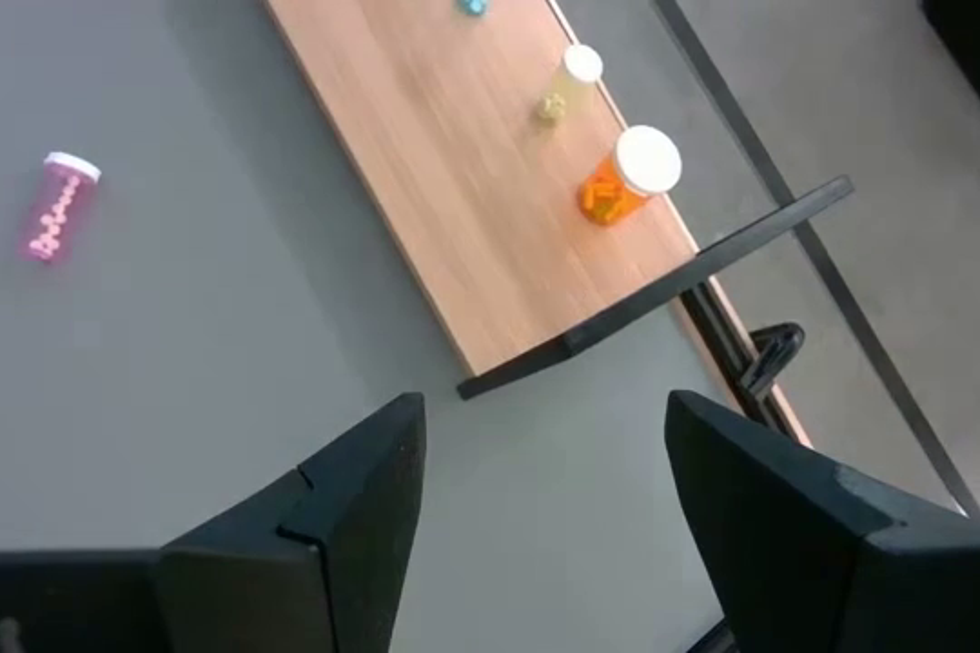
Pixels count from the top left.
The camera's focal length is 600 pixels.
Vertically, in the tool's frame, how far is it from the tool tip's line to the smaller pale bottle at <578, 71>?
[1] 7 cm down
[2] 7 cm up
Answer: 2
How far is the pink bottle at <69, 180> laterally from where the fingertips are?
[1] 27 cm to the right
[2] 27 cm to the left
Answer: 2
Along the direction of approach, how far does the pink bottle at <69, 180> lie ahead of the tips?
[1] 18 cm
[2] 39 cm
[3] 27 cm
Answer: 3
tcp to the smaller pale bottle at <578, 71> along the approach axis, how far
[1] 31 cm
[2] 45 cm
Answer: 1
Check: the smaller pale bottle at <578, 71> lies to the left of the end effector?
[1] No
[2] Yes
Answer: 1
